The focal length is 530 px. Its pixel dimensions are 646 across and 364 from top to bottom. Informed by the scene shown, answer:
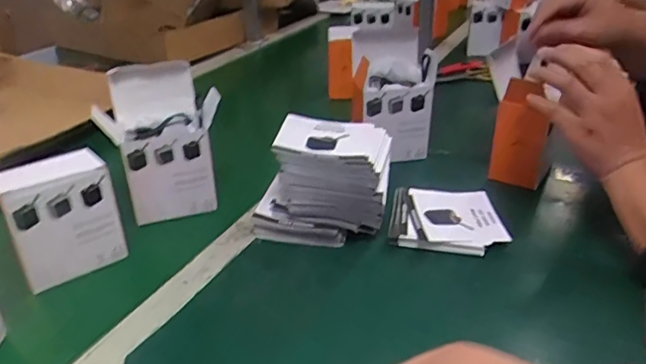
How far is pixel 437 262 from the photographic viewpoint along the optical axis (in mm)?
594

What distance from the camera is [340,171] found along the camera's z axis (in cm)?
56.3

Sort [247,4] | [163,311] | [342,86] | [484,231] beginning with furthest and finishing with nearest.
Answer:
[247,4] → [342,86] → [484,231] → [163,311]

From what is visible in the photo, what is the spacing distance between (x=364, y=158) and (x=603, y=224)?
0.974 ft

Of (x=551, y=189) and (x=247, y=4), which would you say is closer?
(x=551, y=189)

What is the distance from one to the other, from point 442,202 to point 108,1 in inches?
34.13

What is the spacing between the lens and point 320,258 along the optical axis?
602 mm

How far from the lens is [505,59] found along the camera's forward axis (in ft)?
2.08

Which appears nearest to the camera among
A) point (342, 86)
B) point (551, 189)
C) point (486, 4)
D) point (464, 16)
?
point (551, 189)

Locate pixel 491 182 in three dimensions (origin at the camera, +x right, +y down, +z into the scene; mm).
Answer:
(214, 0, 676)

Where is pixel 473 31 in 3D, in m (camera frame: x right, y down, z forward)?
(0.329, -0.329, 1.167)

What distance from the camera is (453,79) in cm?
104.1

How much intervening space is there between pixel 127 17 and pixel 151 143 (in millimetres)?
632

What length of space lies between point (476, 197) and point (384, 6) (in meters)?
0.62

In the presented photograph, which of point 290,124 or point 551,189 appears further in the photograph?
point 551,189

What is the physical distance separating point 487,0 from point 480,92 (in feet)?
0.80

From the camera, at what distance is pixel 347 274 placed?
1.982 ft

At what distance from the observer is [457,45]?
3.692ft

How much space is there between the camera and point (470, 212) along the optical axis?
2.069ft

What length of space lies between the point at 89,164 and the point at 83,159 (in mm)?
12

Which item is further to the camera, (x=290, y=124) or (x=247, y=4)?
(x=247, y=4)

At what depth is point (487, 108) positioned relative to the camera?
91.9 centimetres

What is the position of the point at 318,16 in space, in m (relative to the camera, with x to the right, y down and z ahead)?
(-0.014, -0.481, 1.551)
